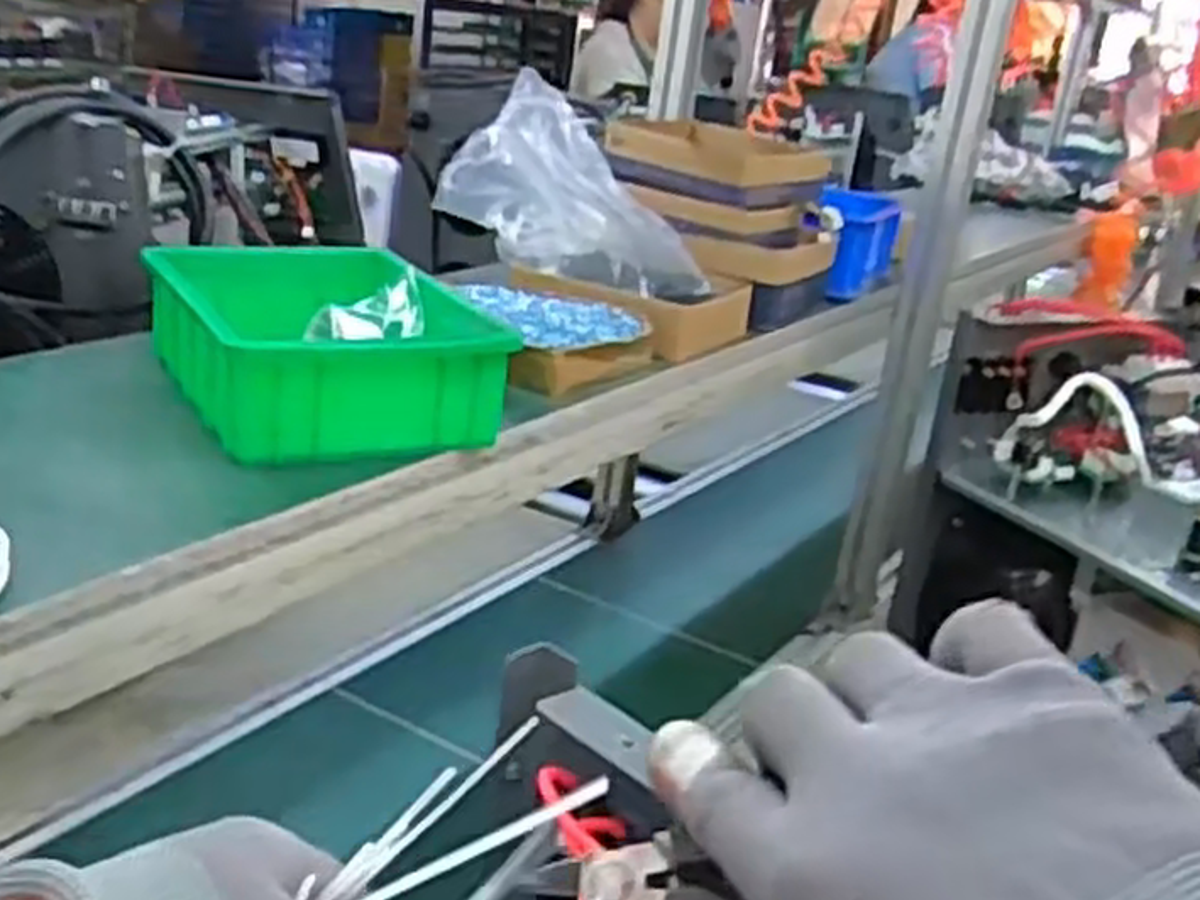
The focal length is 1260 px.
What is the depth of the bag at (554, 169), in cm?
107.9
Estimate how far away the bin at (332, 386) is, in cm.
80.8
